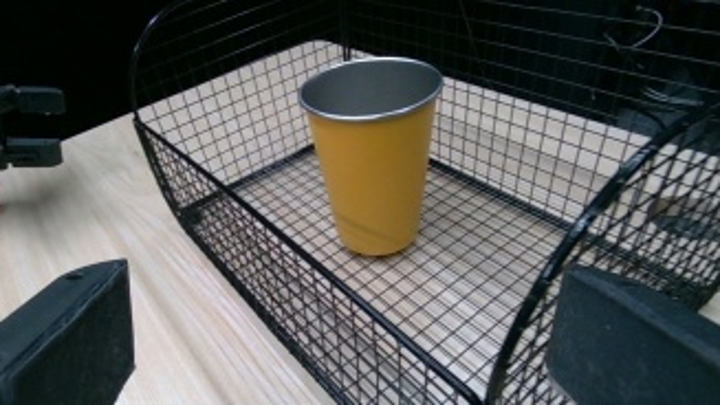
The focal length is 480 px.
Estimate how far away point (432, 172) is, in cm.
41.1
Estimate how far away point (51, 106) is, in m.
0.482
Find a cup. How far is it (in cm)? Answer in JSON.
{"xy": [377, 155], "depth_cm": 27.2}
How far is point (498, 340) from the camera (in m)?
0.272
